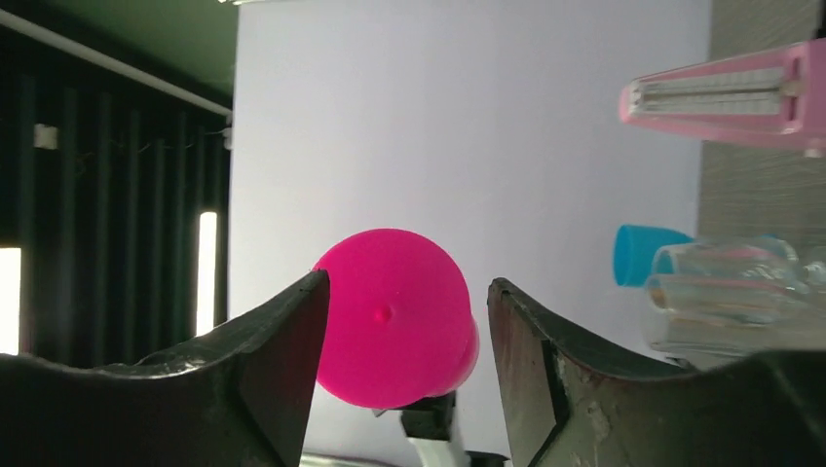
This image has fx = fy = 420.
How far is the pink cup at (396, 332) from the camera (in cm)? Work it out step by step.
Real span ≈ 7.4 cm
Edges: (393, 229), (399, 406)
Span in the image = sqrt((399 - 393)^2 + (406 - 229)^2) = 177 px
Distance from the camera = focal length * real span / span in the image = 420 * 7.4 / 177 = 17.6 cm
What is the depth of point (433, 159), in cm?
85.4
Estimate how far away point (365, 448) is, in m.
0.906
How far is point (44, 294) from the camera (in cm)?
147.1
